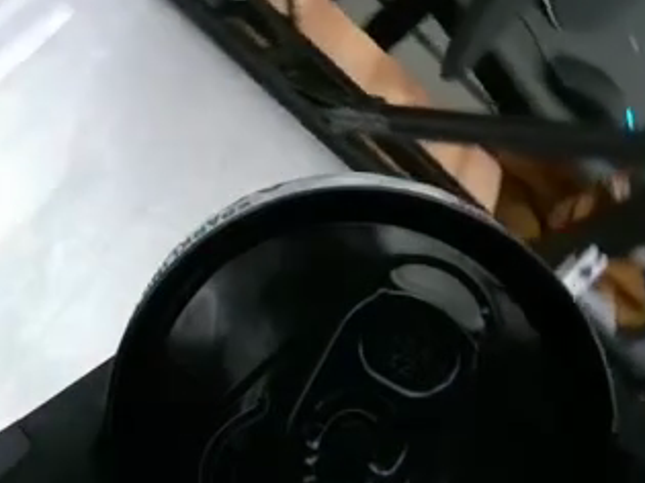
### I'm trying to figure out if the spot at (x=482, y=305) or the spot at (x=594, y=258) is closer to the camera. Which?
spot at (x=482, y=305)

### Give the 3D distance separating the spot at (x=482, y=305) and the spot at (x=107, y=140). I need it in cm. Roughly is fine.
39

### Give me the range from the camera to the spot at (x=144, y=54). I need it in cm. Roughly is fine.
49

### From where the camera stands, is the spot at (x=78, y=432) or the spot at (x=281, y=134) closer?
spot at (x=78, y=432)

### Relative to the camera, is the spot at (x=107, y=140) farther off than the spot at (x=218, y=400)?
yep

